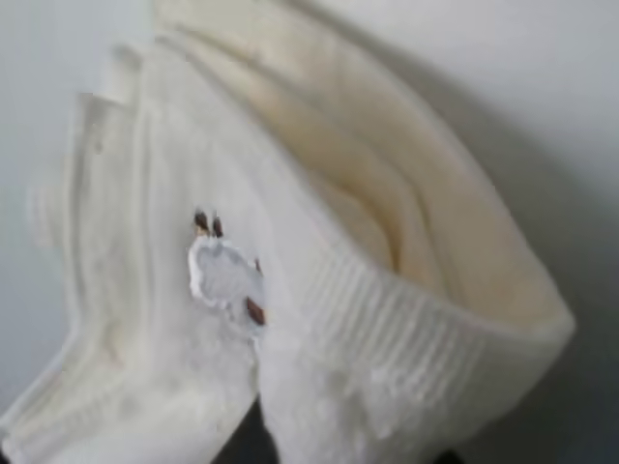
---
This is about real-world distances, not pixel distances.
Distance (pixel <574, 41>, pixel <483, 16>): 14 mm
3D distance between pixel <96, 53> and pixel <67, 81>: 21 mm
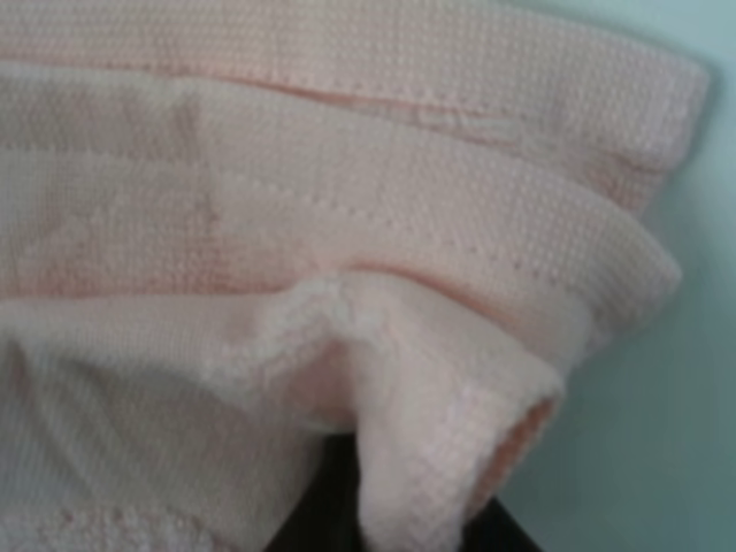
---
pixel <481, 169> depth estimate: 96 mm
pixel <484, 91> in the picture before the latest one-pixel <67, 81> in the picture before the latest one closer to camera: pixel <484, 91> in the picture before the latest one
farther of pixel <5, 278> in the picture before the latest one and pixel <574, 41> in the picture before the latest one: pixel <5, 278> in the picture before the latest one
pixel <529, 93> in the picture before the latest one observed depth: 86 mm
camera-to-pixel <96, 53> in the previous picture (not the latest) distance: 161 mm
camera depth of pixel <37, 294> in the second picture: 111 mm
